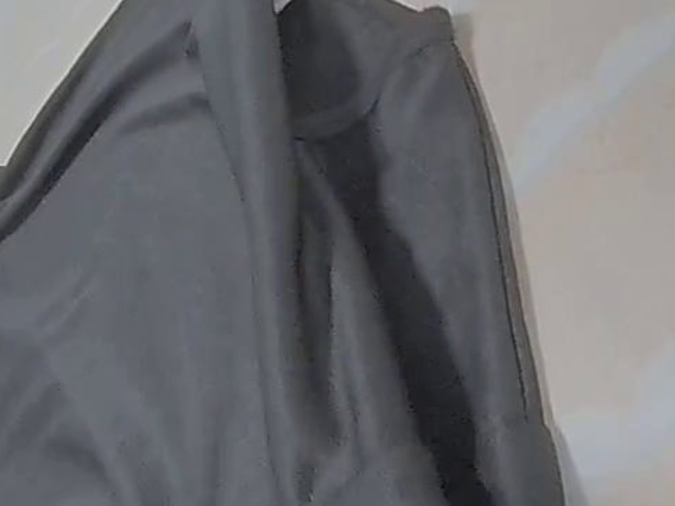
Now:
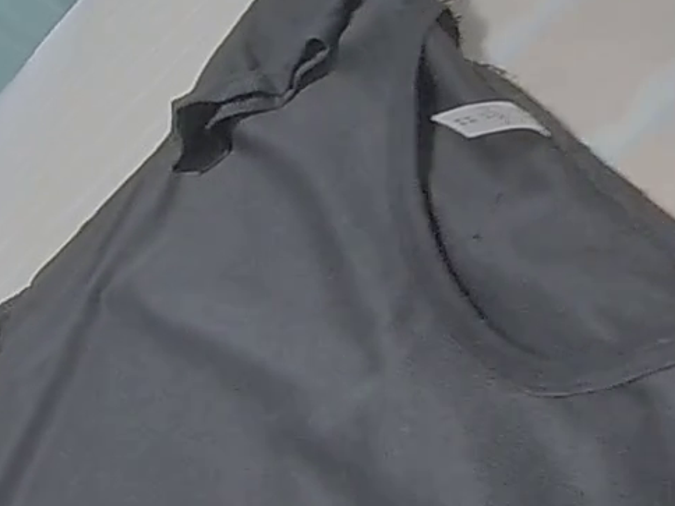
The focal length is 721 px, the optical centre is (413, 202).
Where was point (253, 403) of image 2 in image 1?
[196, 227]
